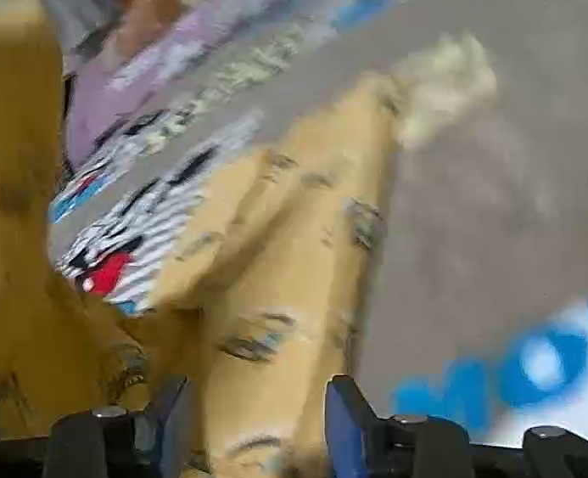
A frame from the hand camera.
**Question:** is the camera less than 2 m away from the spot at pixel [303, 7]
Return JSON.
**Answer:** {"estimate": true}

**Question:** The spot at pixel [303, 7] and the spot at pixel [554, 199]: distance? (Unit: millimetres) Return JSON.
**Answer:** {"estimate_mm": 930}

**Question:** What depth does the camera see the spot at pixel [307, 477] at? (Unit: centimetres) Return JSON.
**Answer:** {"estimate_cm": 18.1}

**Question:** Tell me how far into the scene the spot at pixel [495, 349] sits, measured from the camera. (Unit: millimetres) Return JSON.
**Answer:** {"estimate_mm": 183}

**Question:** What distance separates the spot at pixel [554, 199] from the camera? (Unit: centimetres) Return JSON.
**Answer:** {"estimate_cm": 22.0}

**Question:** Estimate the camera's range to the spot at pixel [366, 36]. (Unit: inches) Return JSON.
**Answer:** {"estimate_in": 23.2}

